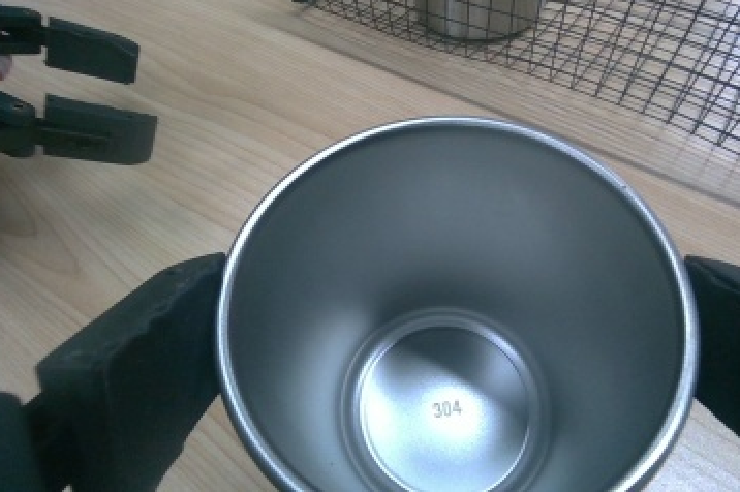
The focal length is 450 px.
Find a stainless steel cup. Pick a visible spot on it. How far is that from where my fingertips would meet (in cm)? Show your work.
Where the fingertips would meet: pixel (446, 269), depth ~ 11.2 cm
Stainless steel cup: pixel (468, 17), depth ~ 27.6 cm
Forward = object depth - fingertip depth = 27.6 - 11.2 = 16.4 cm
Right of the fingertips ~ 2.7 cm
Down from the fingertips ~ -14.6 cm
Straight-line distance = sqrt(forward**2 + right**2 + down**2) = sqrt(16.4**2 + 2.7**2 + (-14.6)**2) = 22.1 cm
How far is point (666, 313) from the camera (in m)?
0.08
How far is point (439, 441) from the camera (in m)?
0.10
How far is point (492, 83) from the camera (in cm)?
26.6
